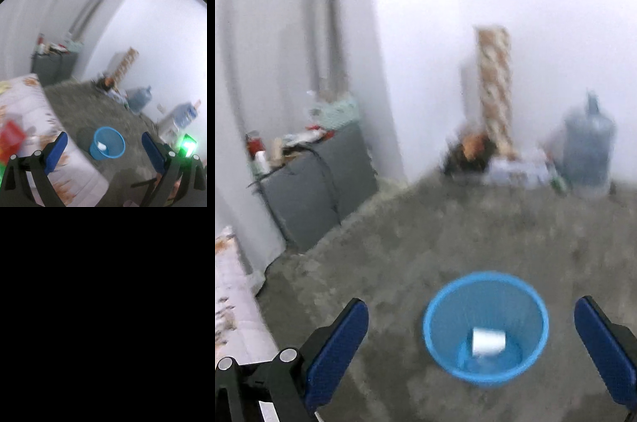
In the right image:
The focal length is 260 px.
The point at [465, 152] — depth? Answer: 1.243 m.
Can you measure the grey cabinet at [315, 190] to the tall patterned box at [495, 82]? Answer: 0.995 m.
What's the as-the-crow-flies distance from the point at [578, 62] to the point at [476, 288]? Answer: 1.209 m.
Q: distance between the point at [297, 342] and the point at [465, 152]? Answer: 1.114 m.
In terms of distance from the camera, by what margin does the point at [398, 158] exceed the point at [476, 288]? Answer: 0.805 m.
If I'm looking through this camera, how far away is the grey cabinet at [315, 190]? Answer: 1.098 m.
In this photo, does the tall patterned box at [495, 82] lie less than 2.5 m from the point the shot was taken from? Answer: Yes.
What is the distance between the camera and the point at [431, 91]? Answer: 1.327 m.
